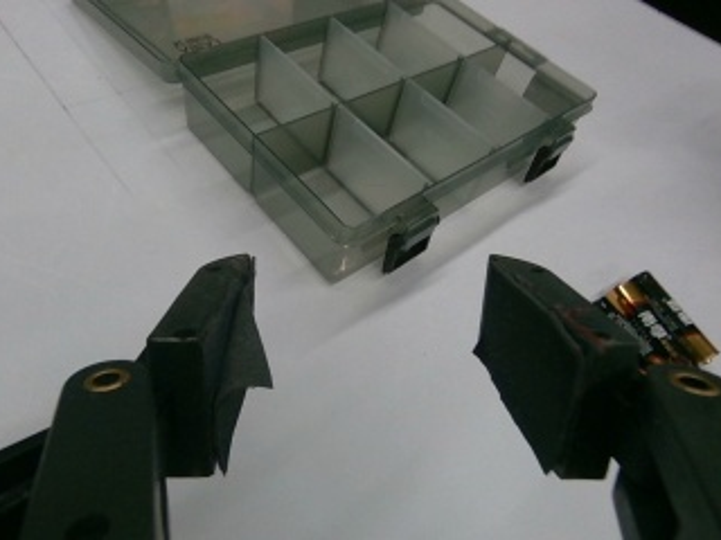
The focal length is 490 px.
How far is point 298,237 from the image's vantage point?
223mm

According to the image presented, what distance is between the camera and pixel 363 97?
9.54 inches

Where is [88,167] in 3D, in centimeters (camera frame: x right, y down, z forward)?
(-13.2, -5.0, 22.8)

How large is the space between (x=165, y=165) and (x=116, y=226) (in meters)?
0.04

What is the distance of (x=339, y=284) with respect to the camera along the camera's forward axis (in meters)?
0.22

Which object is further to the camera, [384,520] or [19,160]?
[19,160]

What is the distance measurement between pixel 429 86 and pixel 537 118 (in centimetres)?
6.1

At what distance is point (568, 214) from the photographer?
0.29 m

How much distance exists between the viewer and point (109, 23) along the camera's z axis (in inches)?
11.25

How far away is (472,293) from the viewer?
24.0 cm

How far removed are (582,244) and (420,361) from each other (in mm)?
129

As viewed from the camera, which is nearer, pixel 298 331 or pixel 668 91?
pixel 298 331

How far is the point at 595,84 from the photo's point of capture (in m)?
0.39

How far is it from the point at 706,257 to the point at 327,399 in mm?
243

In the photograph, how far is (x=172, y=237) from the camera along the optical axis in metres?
0.22

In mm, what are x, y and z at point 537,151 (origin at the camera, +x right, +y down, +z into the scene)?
(96, -65, 276)

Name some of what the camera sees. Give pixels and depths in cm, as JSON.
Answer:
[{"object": "box", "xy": [296, 192], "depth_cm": 20.0}, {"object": "batteries", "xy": [659, 322], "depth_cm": 23.9}]
